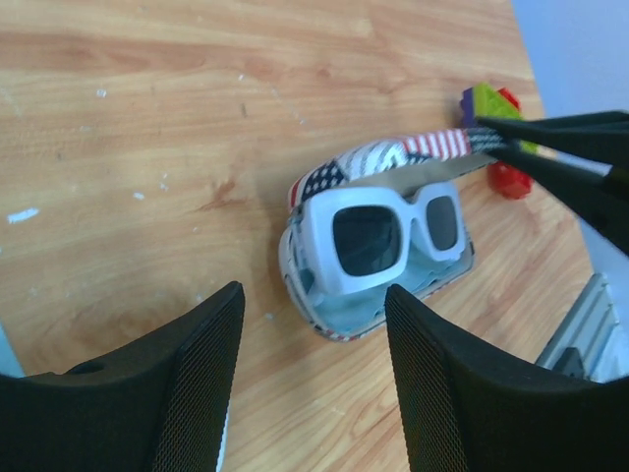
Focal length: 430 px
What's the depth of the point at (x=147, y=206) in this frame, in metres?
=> That's 0.161 m.
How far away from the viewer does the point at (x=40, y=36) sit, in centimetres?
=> Approximately 14.7 cm.
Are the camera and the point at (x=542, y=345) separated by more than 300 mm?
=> yes
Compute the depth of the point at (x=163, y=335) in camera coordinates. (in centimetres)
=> I'd estimate 9.6 cm.
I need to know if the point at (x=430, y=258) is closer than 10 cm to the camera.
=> no
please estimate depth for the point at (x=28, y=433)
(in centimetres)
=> Maybe 4.4 cm.
